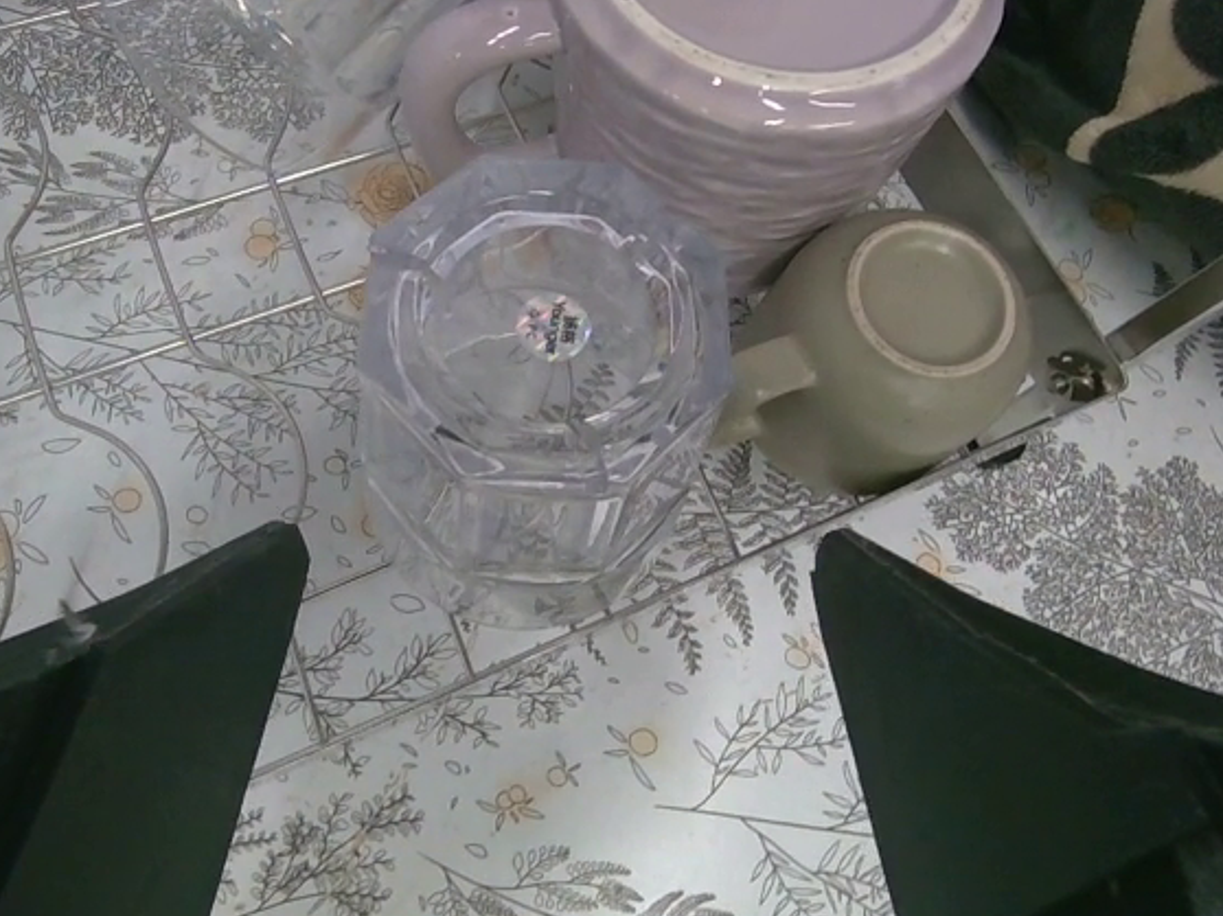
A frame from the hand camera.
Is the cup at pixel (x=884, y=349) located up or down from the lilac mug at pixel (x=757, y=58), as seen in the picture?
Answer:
down
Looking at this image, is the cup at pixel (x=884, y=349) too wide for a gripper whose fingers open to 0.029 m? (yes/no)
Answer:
yes
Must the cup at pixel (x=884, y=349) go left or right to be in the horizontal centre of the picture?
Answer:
left
